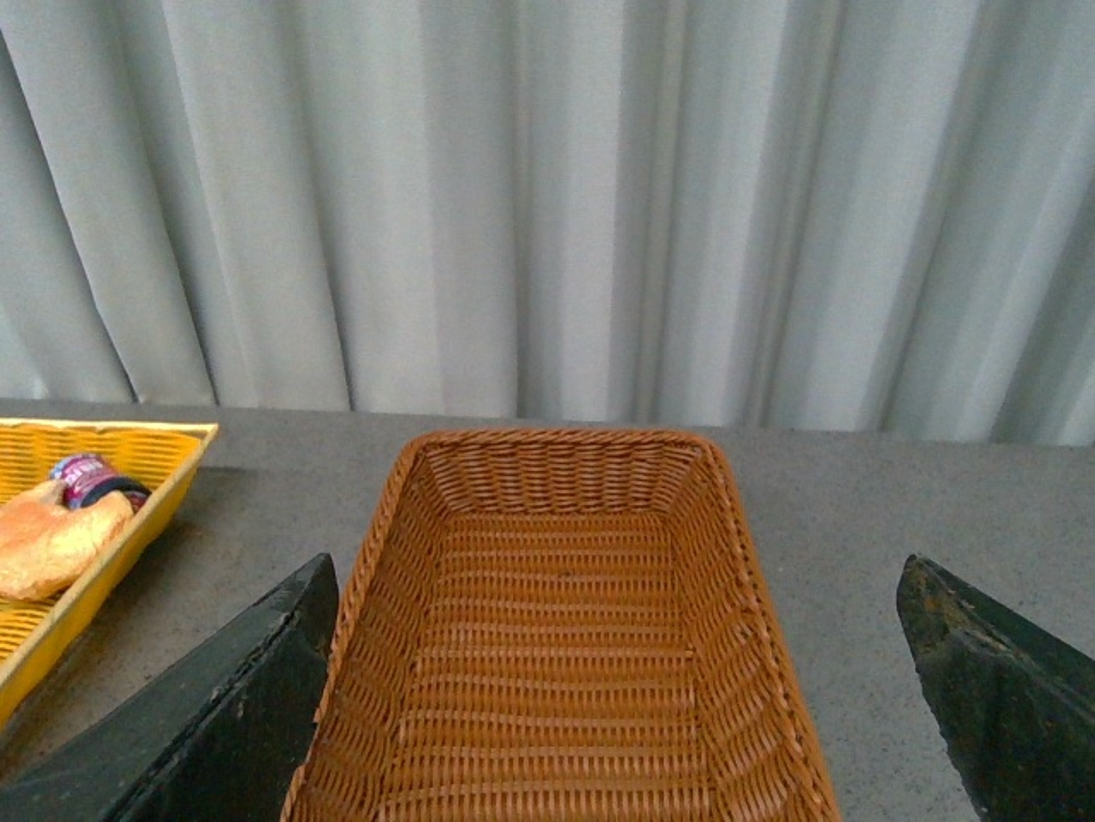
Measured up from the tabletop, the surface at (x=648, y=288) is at 5.2 inches.
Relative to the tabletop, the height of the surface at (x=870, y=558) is 0.0 inches.
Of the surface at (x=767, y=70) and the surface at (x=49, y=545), the surface at (x=49, y=545) is lower.
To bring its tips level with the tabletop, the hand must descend 11.0 inches.
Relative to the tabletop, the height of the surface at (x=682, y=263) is 6.2 inches.
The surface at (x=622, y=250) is 6.9 inches above the tabletop.
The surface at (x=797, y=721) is 2.6 inches above the tabletop.
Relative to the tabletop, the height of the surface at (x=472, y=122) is 11.1 inches.
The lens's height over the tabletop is 13.7 inches.
